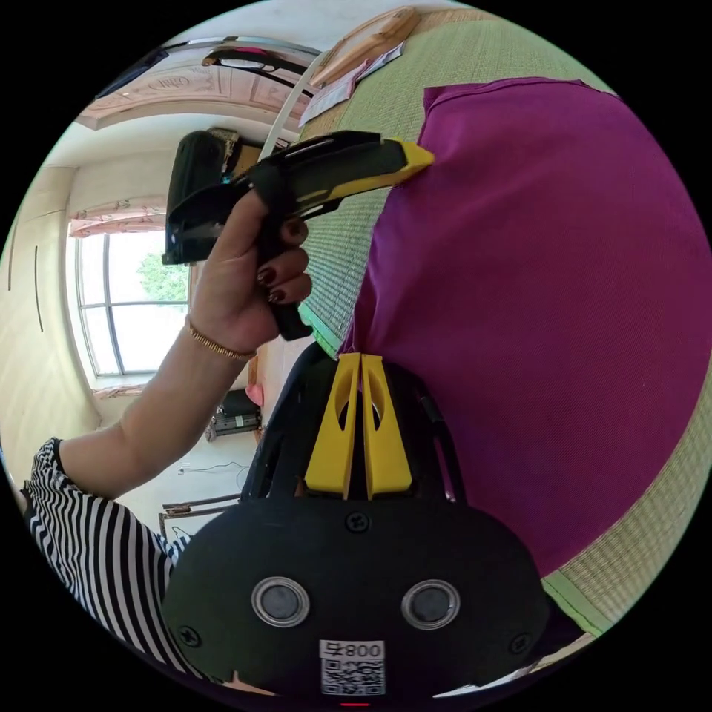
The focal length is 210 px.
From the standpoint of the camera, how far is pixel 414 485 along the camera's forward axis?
0.061 meters

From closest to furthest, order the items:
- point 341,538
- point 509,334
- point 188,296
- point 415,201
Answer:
point 341,538
point 509,334
point 415,201
point 188,296

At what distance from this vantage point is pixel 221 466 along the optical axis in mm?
2333

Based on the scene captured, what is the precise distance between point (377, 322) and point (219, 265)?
0.118 metres

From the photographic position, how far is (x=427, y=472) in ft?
0.205

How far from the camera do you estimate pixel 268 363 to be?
2.526 meters

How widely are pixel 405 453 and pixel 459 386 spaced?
7.1cm

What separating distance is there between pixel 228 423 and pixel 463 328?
11.112 ft

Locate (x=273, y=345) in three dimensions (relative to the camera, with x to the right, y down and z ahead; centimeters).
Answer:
(-100.0, -21.3, 231.6)

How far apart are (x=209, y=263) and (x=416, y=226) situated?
0.463ft

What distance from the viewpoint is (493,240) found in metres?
0.094

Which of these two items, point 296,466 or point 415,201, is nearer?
point 296,466

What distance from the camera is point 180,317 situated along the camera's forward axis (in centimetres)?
219.5

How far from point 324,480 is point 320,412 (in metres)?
0.029

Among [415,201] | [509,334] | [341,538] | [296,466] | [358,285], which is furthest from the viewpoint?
[358,285]

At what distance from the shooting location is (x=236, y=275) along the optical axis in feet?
0.358

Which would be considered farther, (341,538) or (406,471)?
(406,471)

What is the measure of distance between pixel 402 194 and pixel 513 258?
98 millimetres

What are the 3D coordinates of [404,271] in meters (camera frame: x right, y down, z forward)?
(0.032, -0.064, 0.134)

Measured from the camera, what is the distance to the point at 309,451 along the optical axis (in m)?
0.068

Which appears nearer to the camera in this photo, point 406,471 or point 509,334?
point 406,471

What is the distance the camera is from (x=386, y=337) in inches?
6.10

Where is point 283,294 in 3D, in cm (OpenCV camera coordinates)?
(-5.2, -4.9, 13.4)
